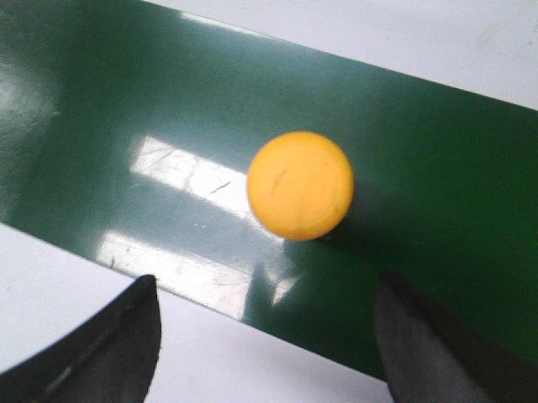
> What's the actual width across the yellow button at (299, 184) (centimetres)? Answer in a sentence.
The width of the yellow button at (299, 184) is 3.9 cm.
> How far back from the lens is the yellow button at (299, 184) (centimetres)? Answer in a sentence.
From the viewpoint of this photo, the yellow button at (299, 184) is 14.9 cm away.
